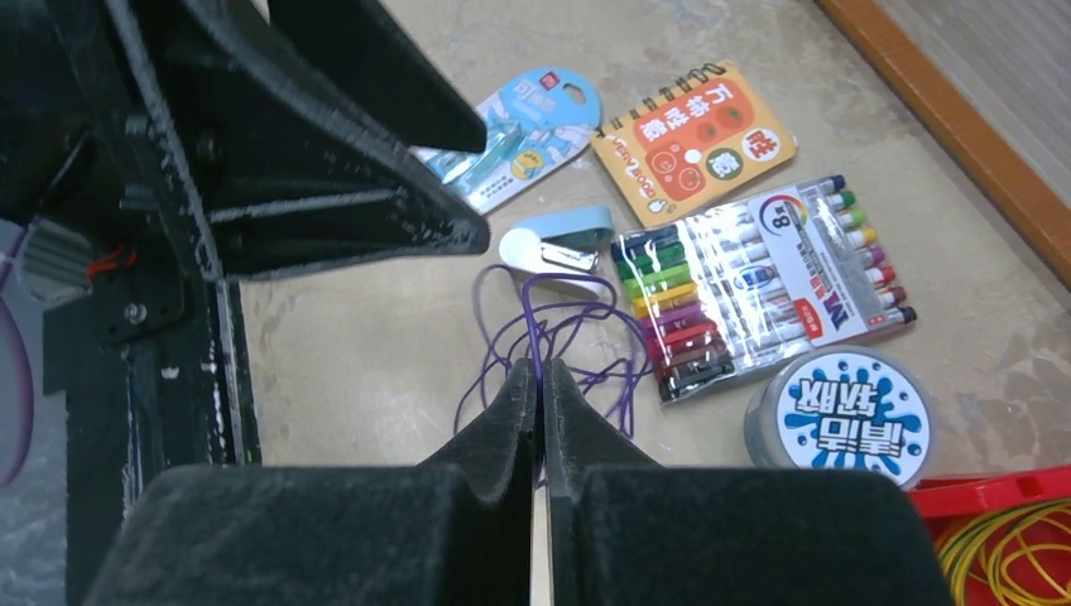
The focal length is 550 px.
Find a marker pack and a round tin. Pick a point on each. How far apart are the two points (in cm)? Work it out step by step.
Marker pack: at (760, 280), depth ≈ 30.4 cm
Round tin: at (837, 415), depth ≈ 22.5 cm
Offset in the image plane ≈ 6.0 cm
Depth offset = 30.4 − 22.5 = 7.9 cm
Distance = √(offset in the image plane² + depth offset²) = √(6.0² + 7.9²) = 9.9 cm
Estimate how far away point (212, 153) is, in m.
0.14
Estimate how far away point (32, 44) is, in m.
0.13
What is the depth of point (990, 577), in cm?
24.1
